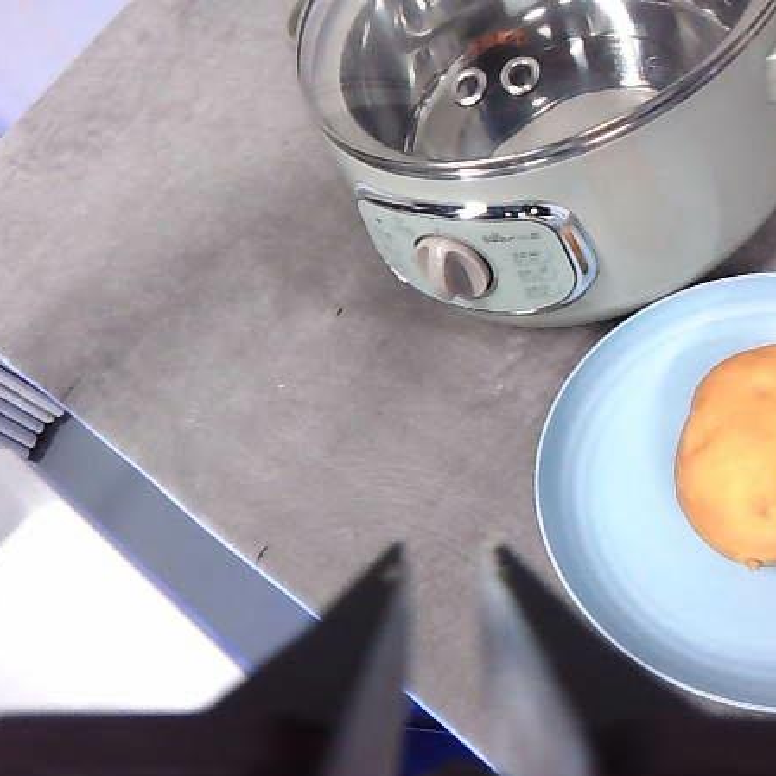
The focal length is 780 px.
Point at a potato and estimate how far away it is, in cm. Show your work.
Location: (757, 441)
Edge pixels: (756, 349), (756, 567)
Span in the image = 567 - 349 = 218 px
Real span ≈ 8.9 cm
Depth = focal length × real span / span in the image = 780 × 8.9 / 218 = 31.8 cm
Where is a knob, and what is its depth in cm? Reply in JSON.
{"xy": [455, 267], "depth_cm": 36.1}
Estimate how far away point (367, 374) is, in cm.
46.5
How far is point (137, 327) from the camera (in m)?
0.556
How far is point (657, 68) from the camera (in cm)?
45.6
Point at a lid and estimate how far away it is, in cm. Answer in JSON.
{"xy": [427, 87], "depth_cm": 45.9}
